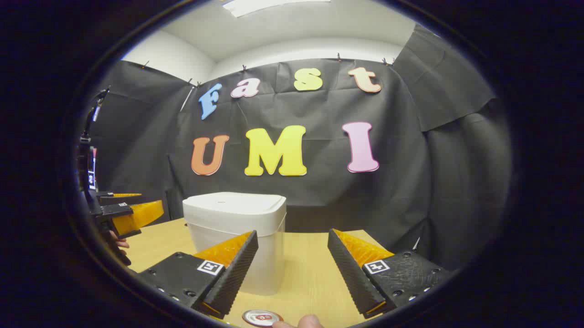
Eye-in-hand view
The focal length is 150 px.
**Question:** Depth reading at the surface at 278,186? Round it.
**Answer:** 0.76 meters

**Question:** How far away from the viewer does the surface at 303,222 sit? Round it.
**Answer:** 0.72 meters

**Question:** Quick one: depth of the surface at 274,234? Round it.
**Answer:** 0.24 meters

**Question:** which one is more distant the surface at 347,110 or the surface at 200,141
**Answer:** the surface at 200,141

**Question:** What's the z-distance of the surface at 334,153 from the camera? Round it.
**Answer:** 0.71 meters

